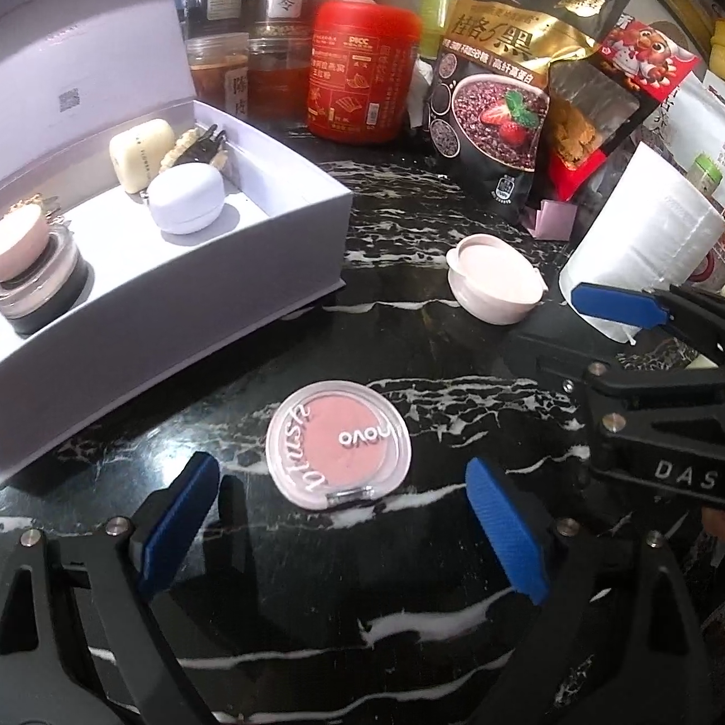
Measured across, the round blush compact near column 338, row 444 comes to 56 millimetres.
